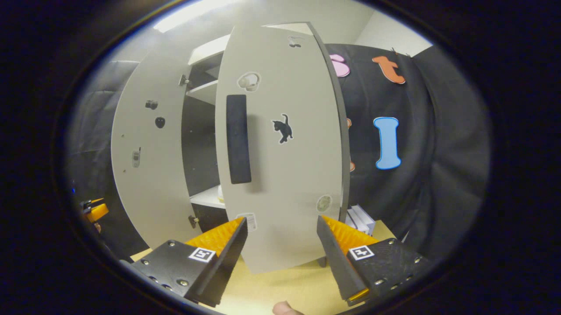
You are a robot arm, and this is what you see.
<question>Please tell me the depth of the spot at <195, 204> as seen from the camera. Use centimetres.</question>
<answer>43.8</answer>
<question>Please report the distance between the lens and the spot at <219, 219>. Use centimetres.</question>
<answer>56.3</answer>
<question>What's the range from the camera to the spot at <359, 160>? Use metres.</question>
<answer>0.696</answer>
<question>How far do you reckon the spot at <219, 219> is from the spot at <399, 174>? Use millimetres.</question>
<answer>1029</answer>
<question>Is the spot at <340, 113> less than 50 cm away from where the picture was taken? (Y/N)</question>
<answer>Y</answer>
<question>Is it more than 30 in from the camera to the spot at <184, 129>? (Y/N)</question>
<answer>N</answer>
